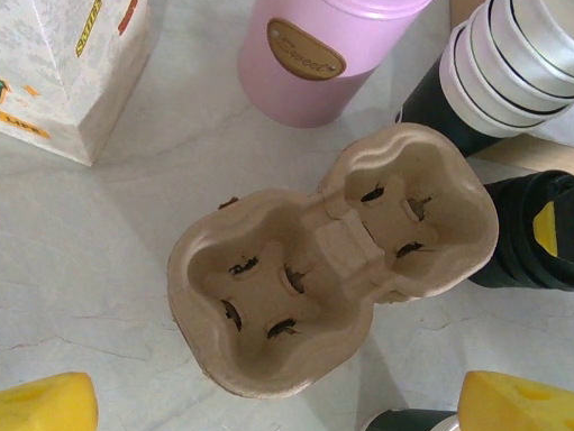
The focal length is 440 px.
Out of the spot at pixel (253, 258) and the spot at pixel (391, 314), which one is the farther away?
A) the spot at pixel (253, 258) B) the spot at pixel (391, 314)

B

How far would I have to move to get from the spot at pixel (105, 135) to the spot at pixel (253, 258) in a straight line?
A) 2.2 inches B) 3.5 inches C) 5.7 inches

C

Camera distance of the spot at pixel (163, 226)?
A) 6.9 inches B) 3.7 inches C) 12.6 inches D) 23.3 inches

C

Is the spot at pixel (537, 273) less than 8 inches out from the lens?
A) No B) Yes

A

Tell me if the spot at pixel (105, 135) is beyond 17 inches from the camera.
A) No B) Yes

A

